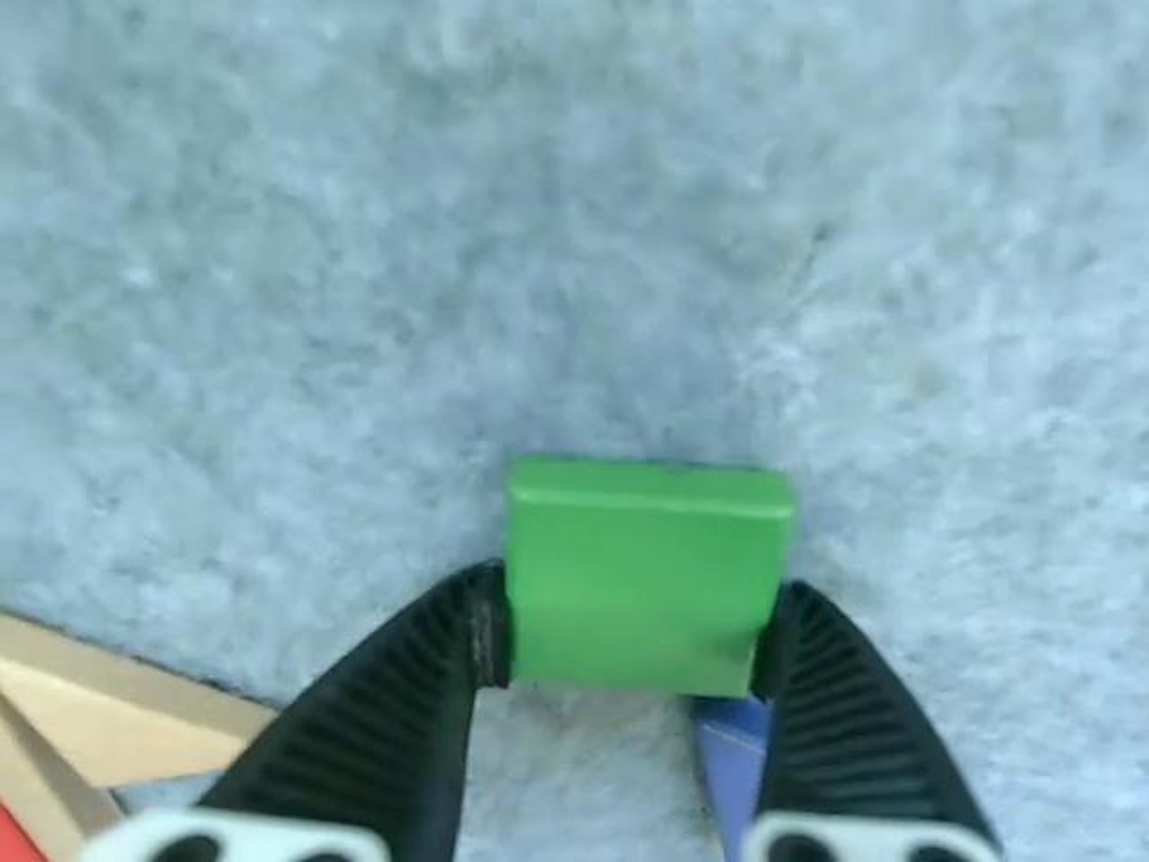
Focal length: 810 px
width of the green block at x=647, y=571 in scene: 3.3 cm
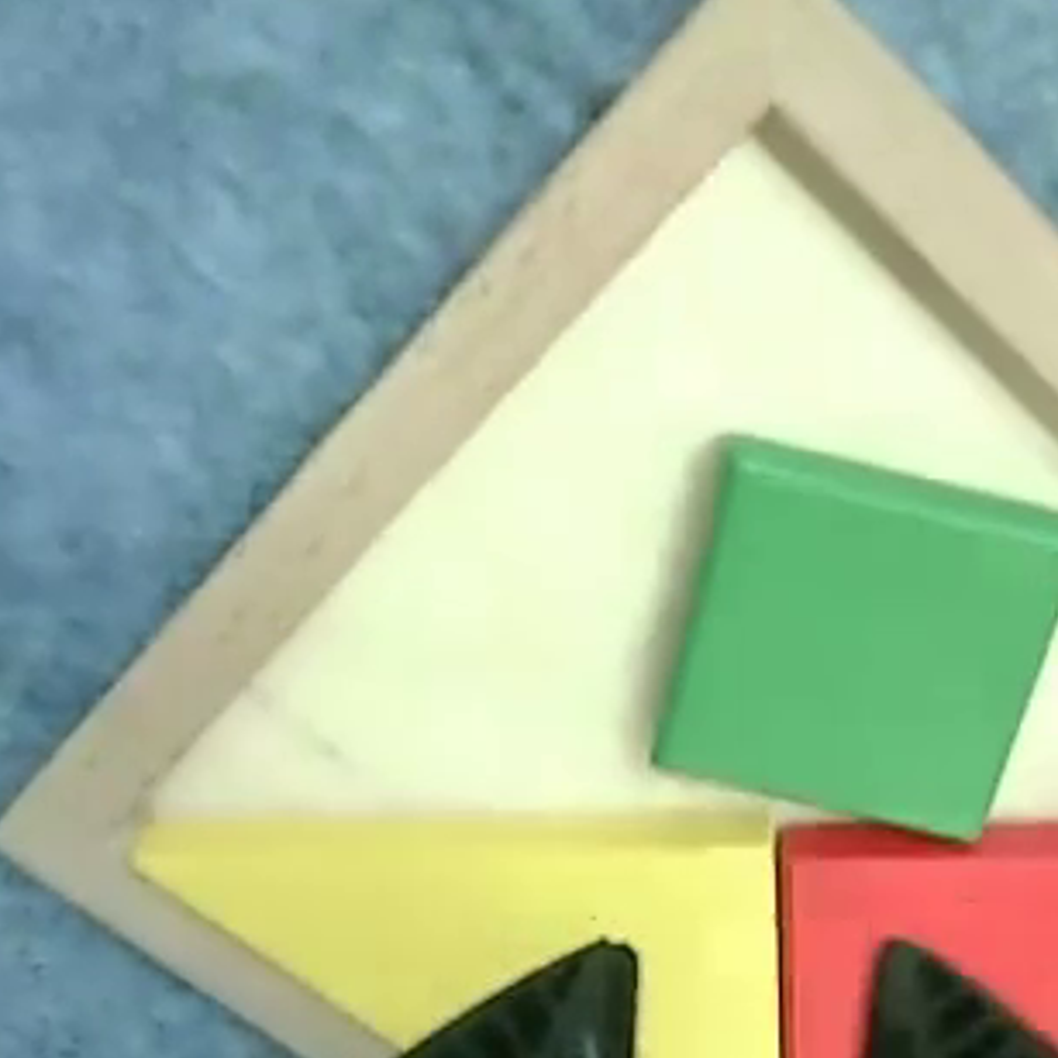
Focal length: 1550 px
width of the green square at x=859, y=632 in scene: 3.5 cm
